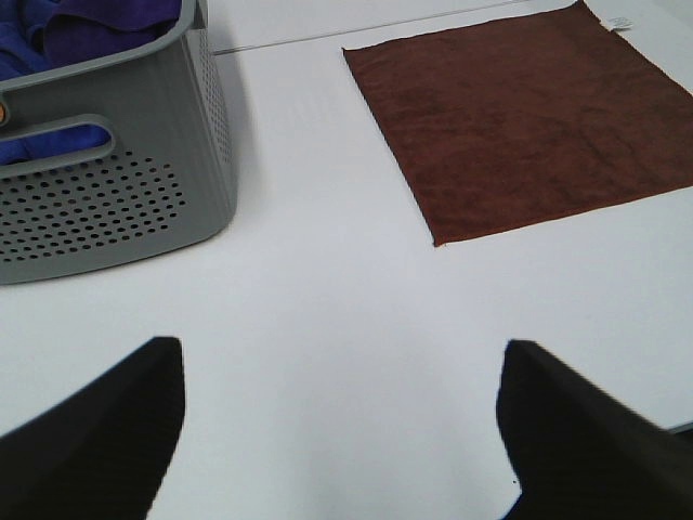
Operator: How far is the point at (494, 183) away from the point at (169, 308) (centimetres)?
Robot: 31.6 centimetres
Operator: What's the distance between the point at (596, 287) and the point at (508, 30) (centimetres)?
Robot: 39.7 centimetres
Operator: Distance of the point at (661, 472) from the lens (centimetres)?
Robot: 7.1 centimetres
